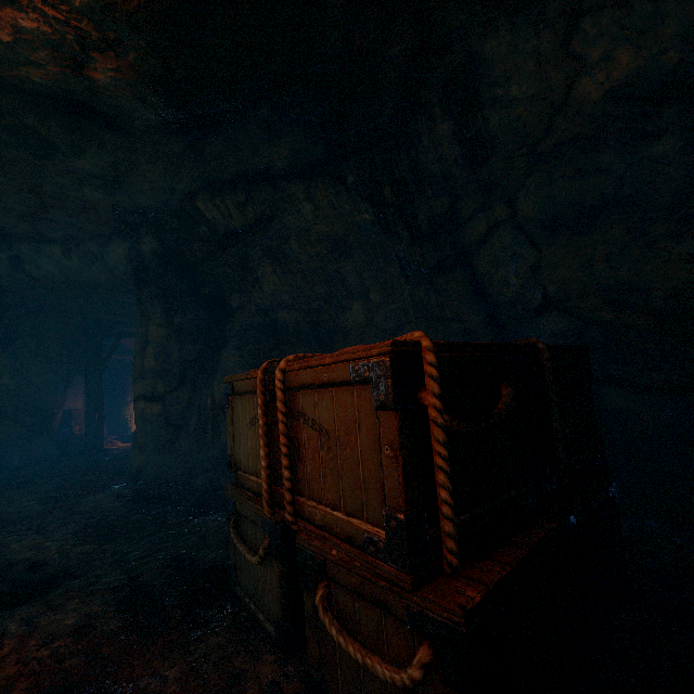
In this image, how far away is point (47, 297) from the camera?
9086 millimetres

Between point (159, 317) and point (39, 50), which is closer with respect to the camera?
point (39, 50)

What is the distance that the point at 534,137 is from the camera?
4156mm

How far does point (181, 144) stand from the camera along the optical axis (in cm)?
489

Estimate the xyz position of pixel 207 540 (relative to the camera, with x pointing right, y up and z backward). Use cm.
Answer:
(-154, -214, -384)

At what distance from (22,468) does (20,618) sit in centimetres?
1008

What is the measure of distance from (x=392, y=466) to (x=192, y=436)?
669cm

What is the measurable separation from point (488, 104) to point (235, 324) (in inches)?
232

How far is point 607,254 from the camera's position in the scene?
12.4ft

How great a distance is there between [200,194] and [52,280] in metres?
4.90

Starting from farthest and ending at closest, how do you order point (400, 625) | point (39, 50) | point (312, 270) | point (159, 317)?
1. point (159, 317)
2. point (312, 270)
3. point (39, 50)
4. point (400, 625)

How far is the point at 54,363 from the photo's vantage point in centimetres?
1116

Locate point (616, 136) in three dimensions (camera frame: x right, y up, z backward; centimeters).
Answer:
(294, 230, -378)

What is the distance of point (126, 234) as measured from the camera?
7410 mm

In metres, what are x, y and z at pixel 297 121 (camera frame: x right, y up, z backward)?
(-0.65, 2.99, -4.61)

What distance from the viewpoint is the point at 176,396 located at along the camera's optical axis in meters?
7.25

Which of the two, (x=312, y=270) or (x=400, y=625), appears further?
(x=312, y=270)

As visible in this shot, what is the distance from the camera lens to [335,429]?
164cm

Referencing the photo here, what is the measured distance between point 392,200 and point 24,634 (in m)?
5.81

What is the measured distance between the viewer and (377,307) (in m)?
6.85

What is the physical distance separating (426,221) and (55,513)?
7153mm

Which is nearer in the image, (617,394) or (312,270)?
(617,394)

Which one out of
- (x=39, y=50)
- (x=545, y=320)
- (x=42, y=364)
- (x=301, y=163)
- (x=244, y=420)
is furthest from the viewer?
(x=42, y=364)
